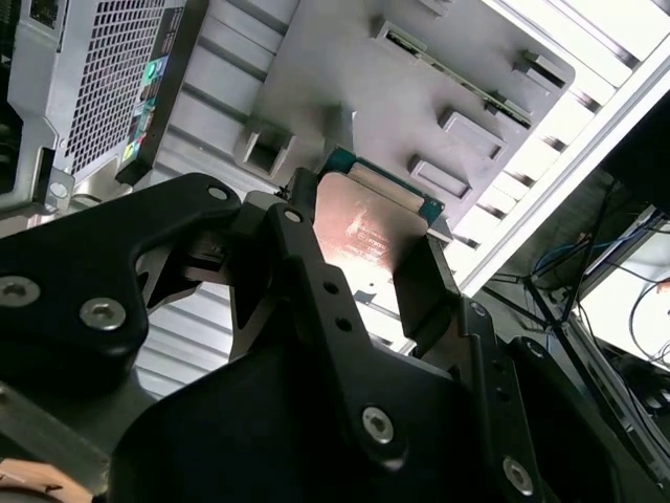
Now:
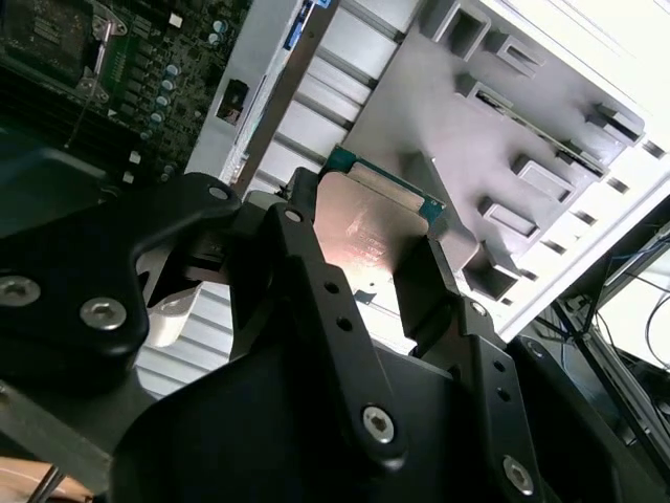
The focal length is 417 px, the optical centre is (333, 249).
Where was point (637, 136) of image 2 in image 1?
[563, 83]
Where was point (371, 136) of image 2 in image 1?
[286, 87]
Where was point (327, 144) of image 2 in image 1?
[241, 96]
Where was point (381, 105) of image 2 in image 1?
[294, 52]
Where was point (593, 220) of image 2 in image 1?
[532, 182]
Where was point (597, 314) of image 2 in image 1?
[579, 305]
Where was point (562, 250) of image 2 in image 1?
[503, 216]
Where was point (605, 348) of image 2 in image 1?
[587, 338]
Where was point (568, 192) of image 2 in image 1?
[499, 148]
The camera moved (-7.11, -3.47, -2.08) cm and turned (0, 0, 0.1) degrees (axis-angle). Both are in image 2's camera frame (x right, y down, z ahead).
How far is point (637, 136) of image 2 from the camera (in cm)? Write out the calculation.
Match in image 1: (563, 83)
Lens distortion: small
Without the rotation = (563, 83) rotated by (0, 0, -0.1) degrees = (563, 83)
Shift in x = 563 − 637 = -74 px
Pixels from centre = 563 − 333 = 230 px
Depth = (focal length × move right − pixels from centre × move ahead) / shift = (417 × (-7.11) − 230 × (-2.08)) / (-74) = (-2964.87 − (-478.4)) / (-74) = -2486.47 / (-74) = 33.6 cm
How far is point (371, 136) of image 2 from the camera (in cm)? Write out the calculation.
Match in image 1: (286, 87)
Lens distortion: small
Without the rotation = (286, 87) rotated by (0, 0, -0.1) degrees = (286, 87)
Shift in x = 286 − 371 = -85 px
Pixels from centre = 286 − 333 = -47 px
Depth = (focal length × move right − pixels from centre × move ahead) / shift = (417 × (-7.11) − (-47) × (-2.08)) / (-85) = (-2964.87 − 97.76) / (-85) = -3062.63 / (-85) = 36.0 cm
